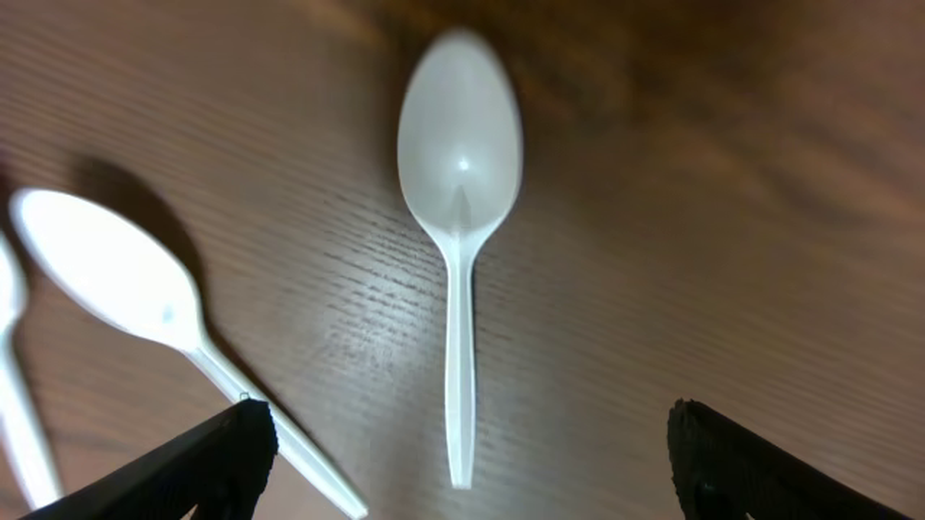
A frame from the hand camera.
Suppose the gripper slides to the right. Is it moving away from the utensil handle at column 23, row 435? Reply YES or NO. YES
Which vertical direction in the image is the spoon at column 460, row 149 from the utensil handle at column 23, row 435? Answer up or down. up
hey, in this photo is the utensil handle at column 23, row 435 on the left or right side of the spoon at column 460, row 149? left
